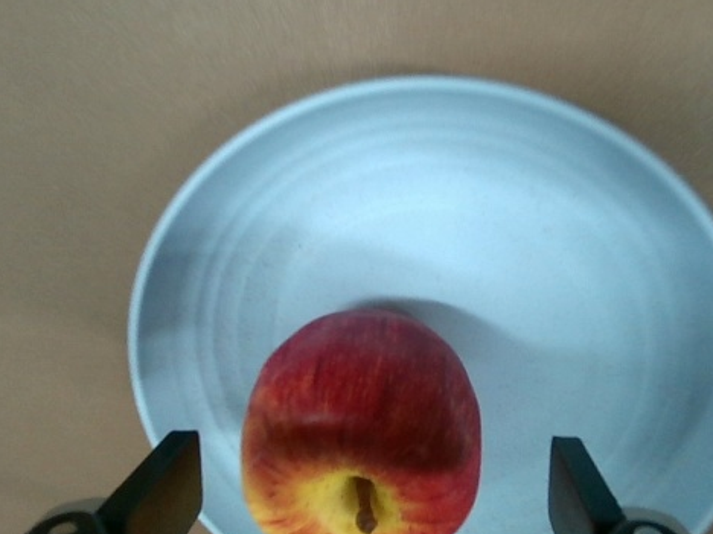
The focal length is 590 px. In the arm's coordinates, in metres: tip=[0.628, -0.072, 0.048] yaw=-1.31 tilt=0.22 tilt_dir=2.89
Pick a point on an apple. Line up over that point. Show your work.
Apple: at (363, 441)
Where the gripper would land: (376, 469)
Gap right in the picture ≈ 0.000 m
Gap up in the picture ≈ 0.018 m
Picture right, in the arm's axes = (cos(yaw), sin(yaw)) = (cos(-1.31), sin(-1.31)) = (0.258, -0.966)
Picture up, in the arm's axes = (-sin(yaw), cos(yaw)) = (0.966, 0.258)
Move = gap right × picture right + gap up × picture up = 0.000 × (0.258, -0.966) + 0.018 × (0.966, 0.258) = (0.017, 0.005) m
Goal = tip + move = (0.628, -0.072) + (0.017, 0.005) = (0.645, -0.067) m
Distance to move = √(0.017² + 0.005²) = 0.018 m
Lined up to begin with (within 0.02 m)? 0.018 < 0.02, so yes
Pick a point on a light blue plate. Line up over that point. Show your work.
Light blue plate: at (485, 209)
Where the gripper would land: (376, 469)
Gap right in the picture ≈ 0.030 m
Gap up in the picture ≈ 0.066 m
Picture right, in the arm's axes = (cos(yaw), sin(yaw)) = (cos(-1.31), sin(-1.31)) = (0.258, -0.966)
Picture up, in the arm's axes = (-sin(yaw), cos(yaw)) = (0.966, 0.258)
Move = gap right × picture right + gap up × picture up = 0.030 × (0.258, -0.966) + 0.066 × (0.966, 0.258) = (0.071, -0.012) m
Goal = tip + move = (0.628, -0.072) + (0.071, -0.012) = (0.699, -0.084) m
Distance to move = √(0.071² + (-0.012)²) = 0.072 m
Lined up to begin with (within 0.02 m)? 0.072 ≥ 0.02, so no
